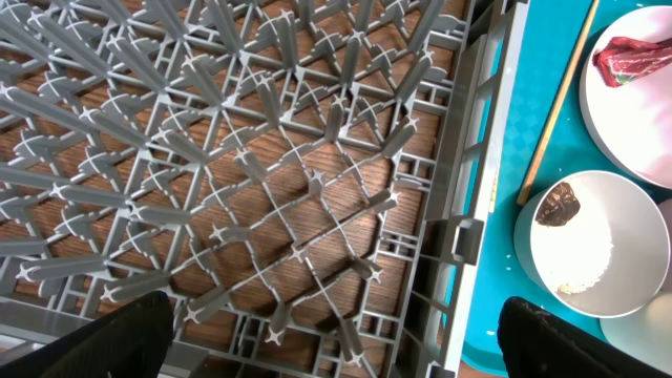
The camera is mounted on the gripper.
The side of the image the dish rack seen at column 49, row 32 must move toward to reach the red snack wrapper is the right.
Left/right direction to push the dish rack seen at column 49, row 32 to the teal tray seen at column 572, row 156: right.
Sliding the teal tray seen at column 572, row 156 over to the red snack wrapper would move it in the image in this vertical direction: up.
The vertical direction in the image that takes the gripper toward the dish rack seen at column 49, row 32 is up.
